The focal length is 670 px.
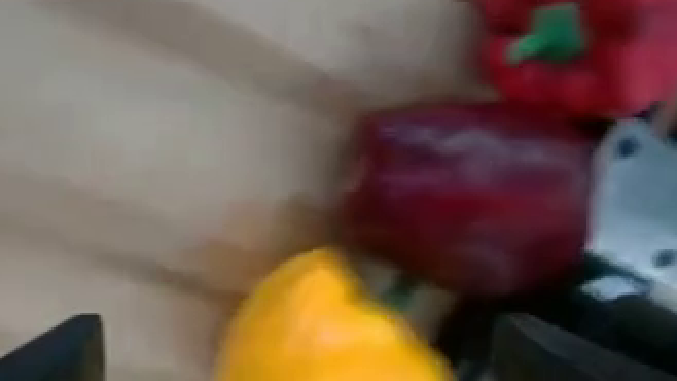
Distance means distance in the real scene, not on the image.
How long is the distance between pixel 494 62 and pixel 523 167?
0.042 m

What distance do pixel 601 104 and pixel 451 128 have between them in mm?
50

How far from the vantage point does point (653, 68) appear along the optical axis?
233mm

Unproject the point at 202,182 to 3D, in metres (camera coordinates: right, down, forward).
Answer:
(-0.050, -0.003, 0.243)

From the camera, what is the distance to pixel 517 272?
248 mm

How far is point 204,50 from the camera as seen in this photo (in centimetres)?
22.8

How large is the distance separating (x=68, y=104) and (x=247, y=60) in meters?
0.063

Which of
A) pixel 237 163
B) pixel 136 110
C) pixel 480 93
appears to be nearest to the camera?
pixel 136 110

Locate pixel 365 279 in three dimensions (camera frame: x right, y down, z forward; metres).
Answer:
(0.010, 0.037, 0.279)

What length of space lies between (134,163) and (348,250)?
0.310 feet

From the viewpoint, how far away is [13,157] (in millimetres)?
214

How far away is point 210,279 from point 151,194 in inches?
1.70

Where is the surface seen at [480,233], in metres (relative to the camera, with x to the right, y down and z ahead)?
(0.048, 0.015, 0.239)

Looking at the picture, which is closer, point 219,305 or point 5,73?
point 5,73

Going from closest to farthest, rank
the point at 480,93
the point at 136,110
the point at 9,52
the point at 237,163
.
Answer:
the point at 9,52, the point at 136,110, the point at 237,163, the point at 480,93

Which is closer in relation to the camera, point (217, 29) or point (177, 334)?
point (217, 29)

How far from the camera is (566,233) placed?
0.814 feet

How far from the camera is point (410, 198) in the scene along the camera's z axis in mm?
237

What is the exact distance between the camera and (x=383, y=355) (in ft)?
0.718

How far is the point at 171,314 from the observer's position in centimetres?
25.6

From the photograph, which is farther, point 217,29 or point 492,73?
point 492,73

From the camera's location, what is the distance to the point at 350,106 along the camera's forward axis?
0.256 m

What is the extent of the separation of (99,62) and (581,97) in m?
0.162
